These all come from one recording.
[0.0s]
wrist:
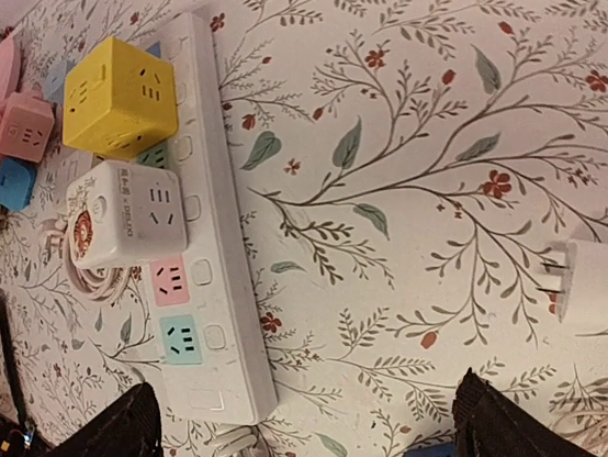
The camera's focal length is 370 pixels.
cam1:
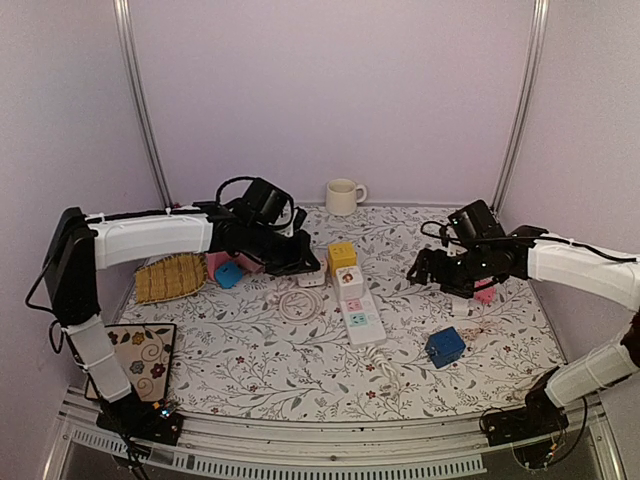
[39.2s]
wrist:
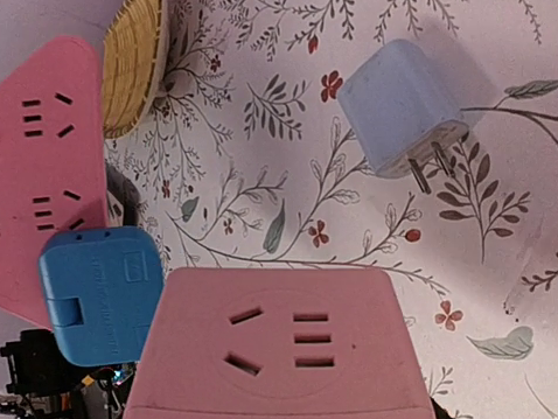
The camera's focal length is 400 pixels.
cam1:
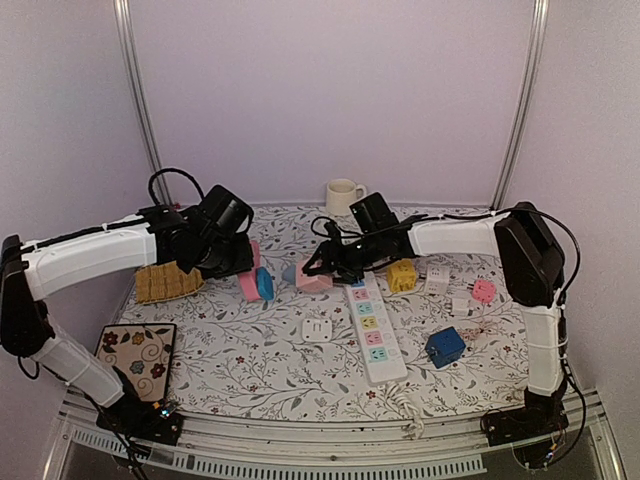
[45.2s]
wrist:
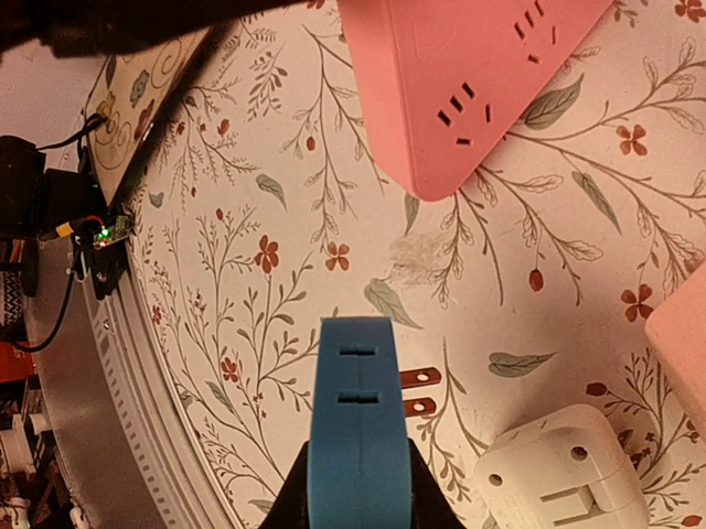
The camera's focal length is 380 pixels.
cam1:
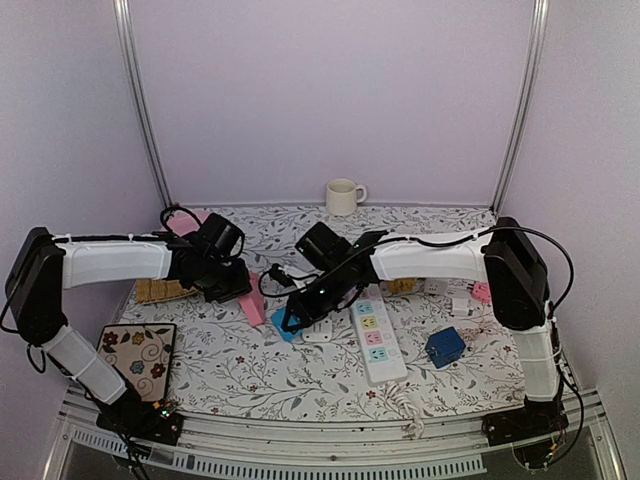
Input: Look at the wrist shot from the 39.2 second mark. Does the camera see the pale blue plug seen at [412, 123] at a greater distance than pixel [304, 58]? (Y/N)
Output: N
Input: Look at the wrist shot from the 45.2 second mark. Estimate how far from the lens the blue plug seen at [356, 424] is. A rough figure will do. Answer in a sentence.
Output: The camera is 0.06m from the blue plug seen at [356, 424].
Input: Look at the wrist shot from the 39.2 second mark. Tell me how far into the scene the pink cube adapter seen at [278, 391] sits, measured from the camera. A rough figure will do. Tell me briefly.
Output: Estimated at 0.07m.
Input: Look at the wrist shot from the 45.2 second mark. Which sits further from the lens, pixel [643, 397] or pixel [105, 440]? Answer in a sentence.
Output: Pixel [105, 440] is further away.
